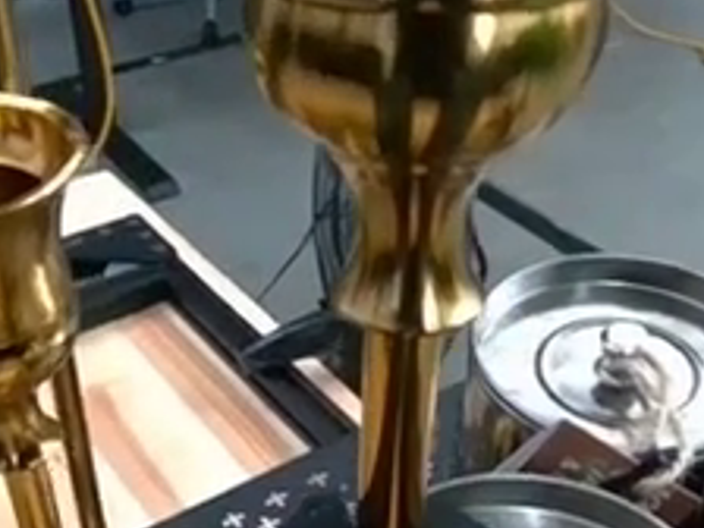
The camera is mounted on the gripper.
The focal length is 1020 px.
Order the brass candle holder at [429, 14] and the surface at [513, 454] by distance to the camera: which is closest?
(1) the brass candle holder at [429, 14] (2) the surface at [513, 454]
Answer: 1
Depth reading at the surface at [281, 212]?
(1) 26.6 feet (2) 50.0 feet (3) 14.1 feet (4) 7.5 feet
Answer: 4
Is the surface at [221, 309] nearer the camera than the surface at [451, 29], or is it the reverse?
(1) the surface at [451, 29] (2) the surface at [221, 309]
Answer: 1
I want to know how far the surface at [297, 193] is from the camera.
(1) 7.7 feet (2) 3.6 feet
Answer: 1
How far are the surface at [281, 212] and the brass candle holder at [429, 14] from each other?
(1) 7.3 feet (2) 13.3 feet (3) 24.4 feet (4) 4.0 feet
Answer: 1
